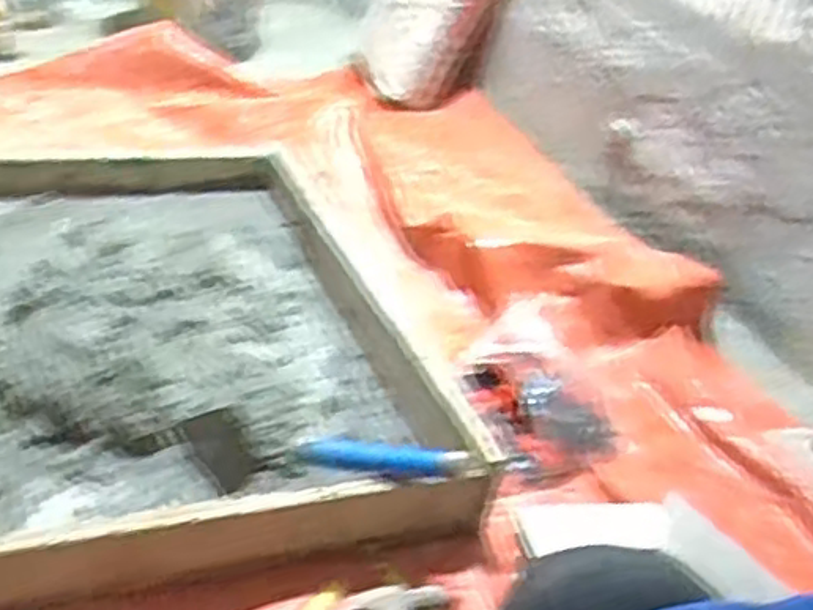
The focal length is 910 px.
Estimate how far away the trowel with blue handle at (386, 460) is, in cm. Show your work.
Edges: (207, 477), (472, 456)
Actual size: about 26.4 cm
Size in pixels = sqrt((472 - 207)^2 + (477 - 456)^2) = 266 px
Distance from the camera = focal length * actual size / size in pixels = 910 * 26.4 / 266 = 90.3 cm
